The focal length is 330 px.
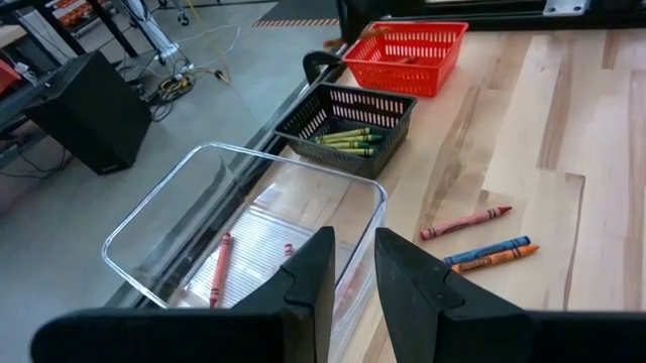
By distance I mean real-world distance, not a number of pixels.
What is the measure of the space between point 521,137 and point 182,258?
1.378ft

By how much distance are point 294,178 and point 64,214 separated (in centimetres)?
226.2

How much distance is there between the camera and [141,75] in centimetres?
293.5

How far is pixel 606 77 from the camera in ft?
1.302

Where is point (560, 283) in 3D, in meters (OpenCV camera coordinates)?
(0.195, 0.082, 0.268)

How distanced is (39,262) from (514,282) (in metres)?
2.336

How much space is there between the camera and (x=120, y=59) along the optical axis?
322.4 cm

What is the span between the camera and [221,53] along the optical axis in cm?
297.2

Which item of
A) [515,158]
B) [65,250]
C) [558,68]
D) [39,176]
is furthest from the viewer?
[39,176]

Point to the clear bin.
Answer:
(242,241)

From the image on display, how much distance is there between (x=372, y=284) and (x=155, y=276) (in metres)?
0.245

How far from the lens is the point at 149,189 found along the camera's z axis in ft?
6.394

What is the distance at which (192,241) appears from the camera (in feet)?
1.291

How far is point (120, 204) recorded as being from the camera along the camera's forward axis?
1.933 meters

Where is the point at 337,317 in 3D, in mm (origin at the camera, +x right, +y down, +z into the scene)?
(11, 123, 302)

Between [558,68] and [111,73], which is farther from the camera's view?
[111,73]

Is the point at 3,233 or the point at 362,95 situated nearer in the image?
the point at 362,95

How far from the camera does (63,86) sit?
1.821 m
